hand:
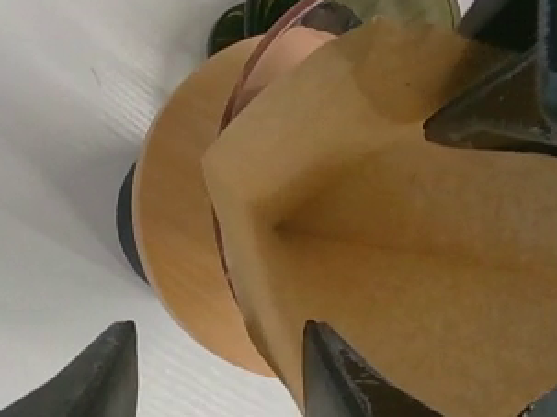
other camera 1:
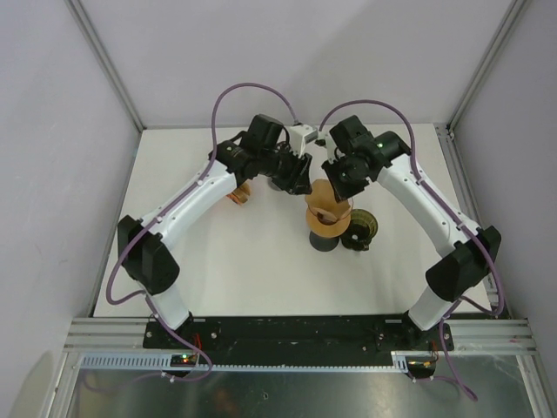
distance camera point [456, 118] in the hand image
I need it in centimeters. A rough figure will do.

About 16 centimeters from the camera.

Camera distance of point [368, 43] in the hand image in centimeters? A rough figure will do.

Estimated at 16 centimeters.

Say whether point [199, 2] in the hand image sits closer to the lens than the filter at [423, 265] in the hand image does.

no

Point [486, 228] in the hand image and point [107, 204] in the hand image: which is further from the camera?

Point [107, 204] in the hand image is further away.

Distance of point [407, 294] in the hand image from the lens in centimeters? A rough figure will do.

I'd estimate 20 centimeters.

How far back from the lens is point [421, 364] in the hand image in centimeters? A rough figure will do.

Depth: 19 centimeters.

